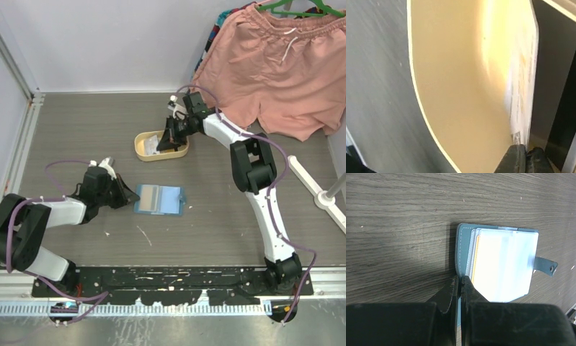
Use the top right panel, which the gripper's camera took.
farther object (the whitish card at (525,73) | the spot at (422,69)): The spot at (422,69)
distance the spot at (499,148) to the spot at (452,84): 1.5 in
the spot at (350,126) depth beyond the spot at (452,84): 17.2 in
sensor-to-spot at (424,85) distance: 7.4 in
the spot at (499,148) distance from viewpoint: 7.3 in
